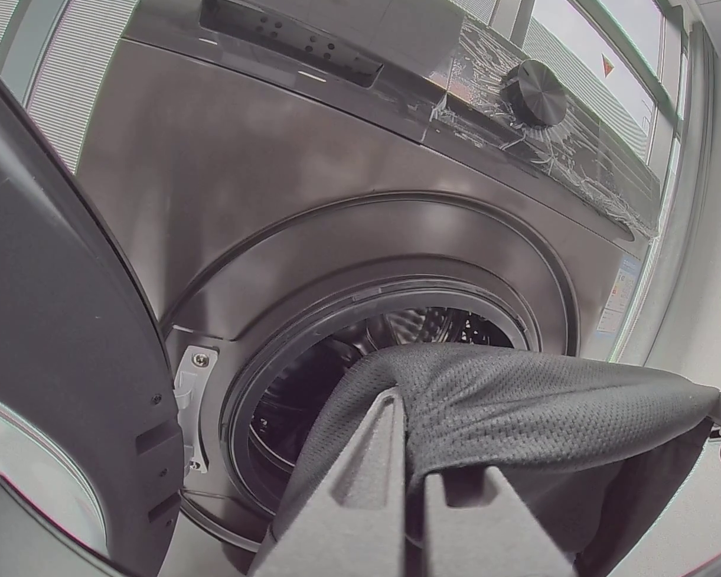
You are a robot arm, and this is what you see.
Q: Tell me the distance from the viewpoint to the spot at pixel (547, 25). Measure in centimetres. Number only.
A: 85.0
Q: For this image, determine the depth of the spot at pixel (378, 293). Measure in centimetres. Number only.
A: 22.8
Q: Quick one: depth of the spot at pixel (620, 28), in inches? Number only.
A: 34.8
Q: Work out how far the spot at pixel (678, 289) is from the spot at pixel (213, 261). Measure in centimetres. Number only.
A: 244.9
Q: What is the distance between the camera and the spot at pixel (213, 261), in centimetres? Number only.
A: 19.4
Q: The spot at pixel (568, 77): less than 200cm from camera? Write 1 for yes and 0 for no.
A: 1
